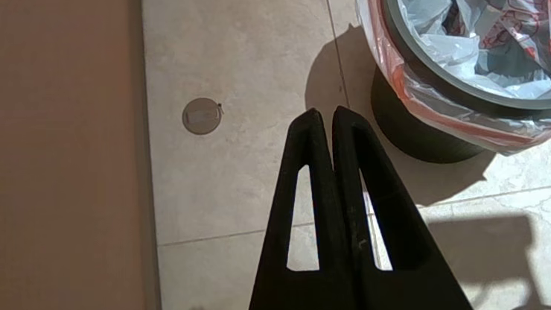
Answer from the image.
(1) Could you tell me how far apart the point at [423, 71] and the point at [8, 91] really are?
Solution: 33.7 centimeters
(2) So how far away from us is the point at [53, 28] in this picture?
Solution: 45.2 centimeters
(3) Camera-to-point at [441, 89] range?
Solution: 42.7 centimeters
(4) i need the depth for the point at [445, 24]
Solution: 53.8 centimeters
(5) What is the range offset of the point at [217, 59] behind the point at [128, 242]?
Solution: 17.9 centimeters
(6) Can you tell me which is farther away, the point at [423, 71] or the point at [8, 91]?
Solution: the point at [423, 71]
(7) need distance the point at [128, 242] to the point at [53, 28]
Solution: 26.3 centimeters
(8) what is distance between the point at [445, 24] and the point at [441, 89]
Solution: 14.9 centimeters
